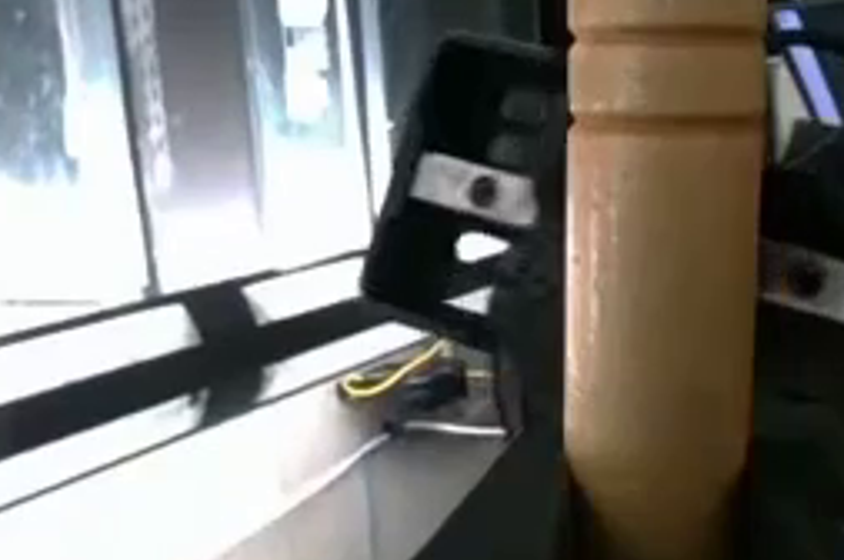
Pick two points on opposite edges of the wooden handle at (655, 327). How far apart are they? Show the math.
True size ≈ 1.7 cm
Edge pixels: (569, 326), (752, 329)
Size in the image = sqrt((752 - 569)^2 + (329 - 326)^2) = 183 px
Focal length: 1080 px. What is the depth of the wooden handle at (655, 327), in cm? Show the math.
Depth = focal length * true size / size in the image = 1080 * 1.7 / 183 = 10.0 cm
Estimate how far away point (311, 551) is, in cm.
267.6
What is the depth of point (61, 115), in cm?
190.9
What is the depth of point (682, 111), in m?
0.095
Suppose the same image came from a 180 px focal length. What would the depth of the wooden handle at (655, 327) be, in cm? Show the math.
Depth = focal length * true size / size in the image = 180 * 1.7 / 183 = 1.7 cm
